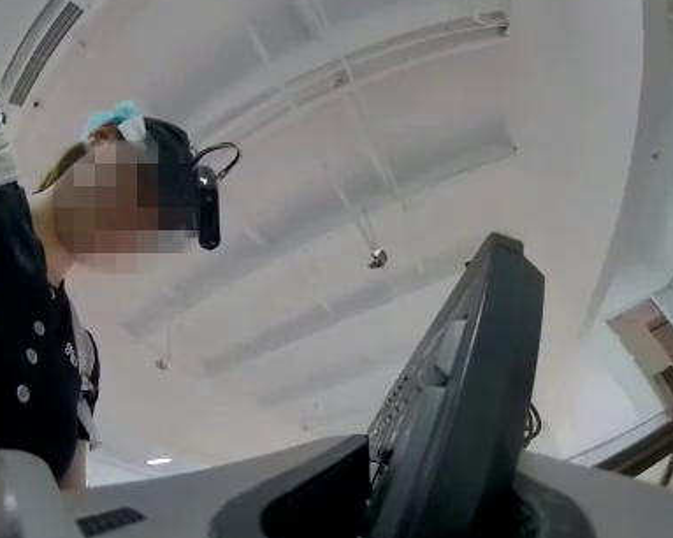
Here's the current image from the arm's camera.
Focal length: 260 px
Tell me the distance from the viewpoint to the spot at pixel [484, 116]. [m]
about 2.17 metres
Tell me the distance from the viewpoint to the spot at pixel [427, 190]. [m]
about 2.70 metres
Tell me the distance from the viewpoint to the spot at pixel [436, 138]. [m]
about 2.35 metres
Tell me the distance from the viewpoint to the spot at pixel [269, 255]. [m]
about 3.16 metres
